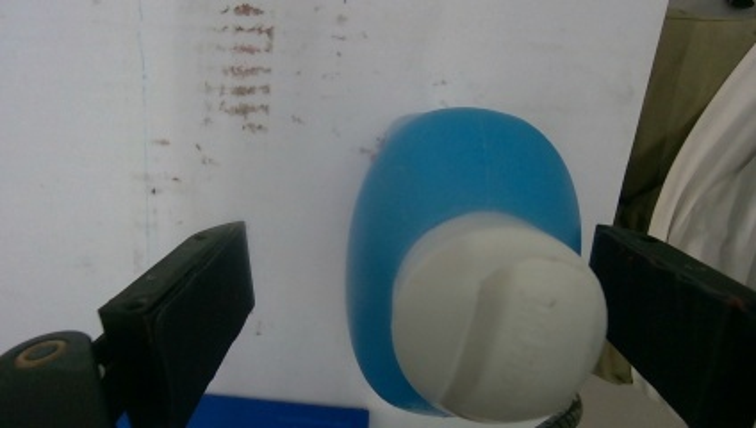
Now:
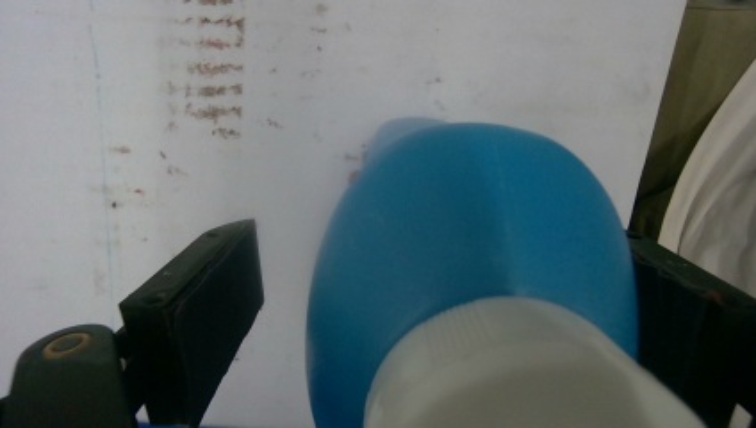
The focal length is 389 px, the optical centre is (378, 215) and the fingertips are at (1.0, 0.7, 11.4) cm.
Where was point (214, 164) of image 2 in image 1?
[244, 156]
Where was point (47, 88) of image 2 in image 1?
[99, 87]
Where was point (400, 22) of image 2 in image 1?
[410, 31]
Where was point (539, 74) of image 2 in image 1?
[533, 77]
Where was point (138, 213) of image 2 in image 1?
[174, 198]
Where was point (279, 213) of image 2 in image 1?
[299, 201]
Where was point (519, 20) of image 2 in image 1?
[516, 30]
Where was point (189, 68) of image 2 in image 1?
[224, 71]
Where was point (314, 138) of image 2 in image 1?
[333, 133]
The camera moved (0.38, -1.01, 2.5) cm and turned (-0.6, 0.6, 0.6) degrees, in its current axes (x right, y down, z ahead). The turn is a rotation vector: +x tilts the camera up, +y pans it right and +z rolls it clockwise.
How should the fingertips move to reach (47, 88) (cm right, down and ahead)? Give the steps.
In image 1: (99, 87)
Lens distortion: small
With the camera's turn undone = (99, 87) rotated by (0.6, -0.6, -0.6) degrees = (90, 84)
Shift in x = 90 - 47 = 43 px
Pixels from centre = 90 - 378 = -288 px
Depth = (focal length * move right - pixels from centre * move ahead) / shift = (389 * 0.38 - (-288) * 2.5) / 43 = (147.82 - (-720)) / 43 = 867.82 / 43 = 20.2 cm
Right of the camera ≈ -17.4 cm
Down from the camera ≈ -6.7 cm
Offset = (right, down, depth) - fingertips = (-17.4, -6.7, 20.2) - (1.0, 0.7, 11.4) = (-18.4, -7.4, 8.8) cm
Between the fingers? no
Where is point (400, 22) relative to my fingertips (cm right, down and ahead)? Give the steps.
In image 1: (410, 31)
Lens distortion: small
With the camera's turn undone = (410, 31) rotated by (0.6, -0.6, -0.6) degrees = (404, 26)
Shift in x = 404 - 400 = 4 px, too small to triangulate
Estimated depth ≈ 19.4 cm
Right of the camera = (x - centre x) * depth / focal length = (400 - 378) * 19.4 / 389 = 1.1 cm
Down from the camera = (y - centre y) * depth / focal length = (22 - 215) * 19.4 / 389 = -9.6 cm
Offset = (right, down, depth) - fingertips = (1.1, -9.6, 19.4) - (1.0, 0.7, 11.4) = (0.1, -10.3, 8.0) cm
Between the fingers? no
